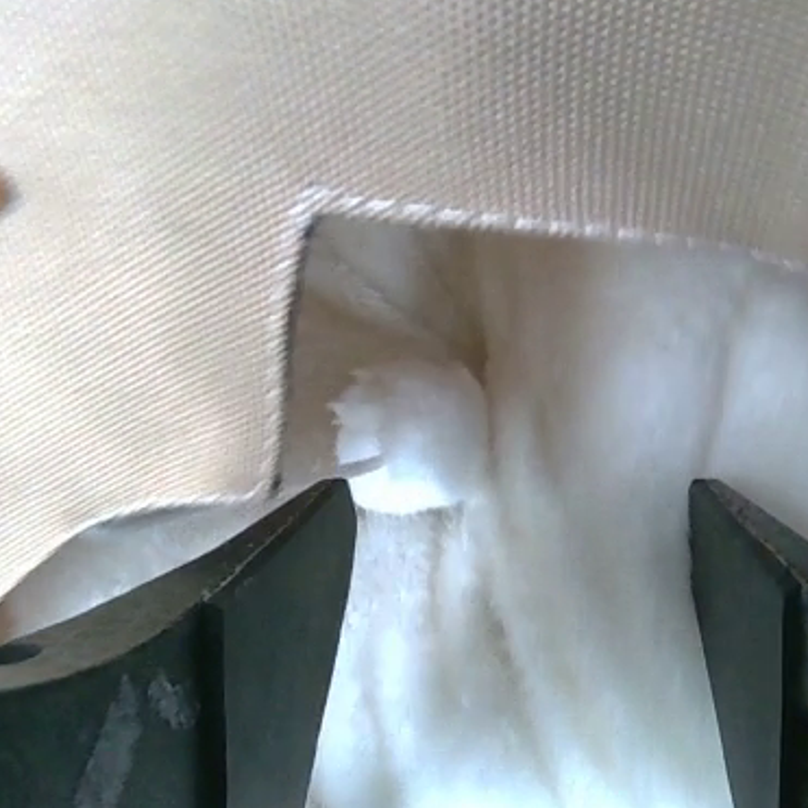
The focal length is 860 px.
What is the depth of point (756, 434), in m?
0.139
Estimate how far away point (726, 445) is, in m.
0.141
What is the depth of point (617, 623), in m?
0.148
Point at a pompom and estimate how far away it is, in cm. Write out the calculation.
Location: (410, 434)
Opposite edges: (336, 445), (487, 428)
Size in the image = √((487 - 336)² + (445 - 428)²) = 152 px
Actual size ≈ 2.7 cm
Distance = focal length · actual size / size in the image = 860 · 2.7 / 152 = 15.3 cm
